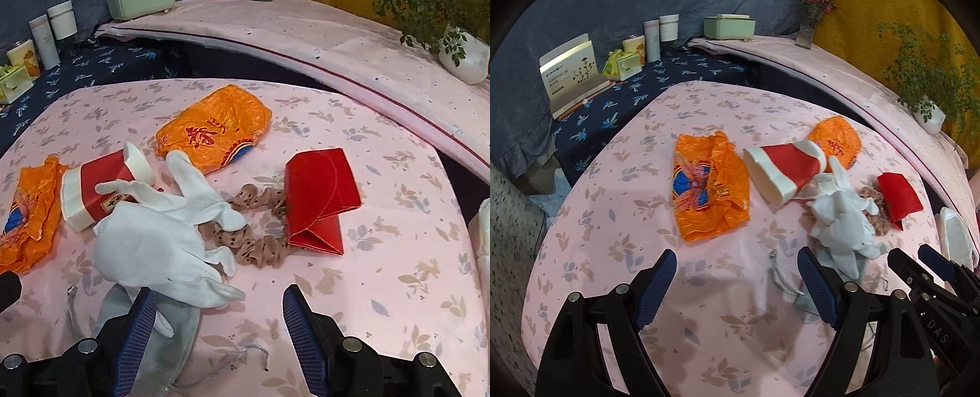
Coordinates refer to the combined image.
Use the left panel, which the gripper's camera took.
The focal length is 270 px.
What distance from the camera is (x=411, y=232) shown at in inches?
8.96

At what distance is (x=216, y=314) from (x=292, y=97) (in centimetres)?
31.0

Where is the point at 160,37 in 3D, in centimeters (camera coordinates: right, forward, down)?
(-19.7, 56.6, -40.9)

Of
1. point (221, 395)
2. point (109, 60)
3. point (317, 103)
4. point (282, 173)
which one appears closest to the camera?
point (221, 395)

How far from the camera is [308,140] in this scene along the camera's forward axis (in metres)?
0.31

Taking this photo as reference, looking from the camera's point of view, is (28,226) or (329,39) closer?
(28,226)

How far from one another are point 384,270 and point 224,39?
48.4 cm

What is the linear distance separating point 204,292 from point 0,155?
516mm

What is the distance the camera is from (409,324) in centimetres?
17.1

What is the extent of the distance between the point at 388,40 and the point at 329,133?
531 millimetres

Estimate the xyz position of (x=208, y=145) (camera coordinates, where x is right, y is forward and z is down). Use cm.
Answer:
(-3.5, 26.5, -5.3)

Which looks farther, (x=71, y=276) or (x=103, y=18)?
(x=103, y=18)

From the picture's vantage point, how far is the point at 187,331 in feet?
0.52

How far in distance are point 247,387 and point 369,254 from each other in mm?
145

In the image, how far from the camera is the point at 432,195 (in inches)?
10.17

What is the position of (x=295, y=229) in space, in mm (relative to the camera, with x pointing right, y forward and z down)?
(36, 190, 21)

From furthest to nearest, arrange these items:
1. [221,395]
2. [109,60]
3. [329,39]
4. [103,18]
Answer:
[103,18]
[109,60]
[329,39]
[221,395]

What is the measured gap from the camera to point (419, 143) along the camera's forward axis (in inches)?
12.88

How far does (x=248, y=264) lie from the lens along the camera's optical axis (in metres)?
0.20

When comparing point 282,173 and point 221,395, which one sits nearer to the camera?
point 221,395

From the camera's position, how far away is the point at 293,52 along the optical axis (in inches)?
16.22

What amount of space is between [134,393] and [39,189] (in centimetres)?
23.1

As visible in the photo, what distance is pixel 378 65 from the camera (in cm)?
41.9
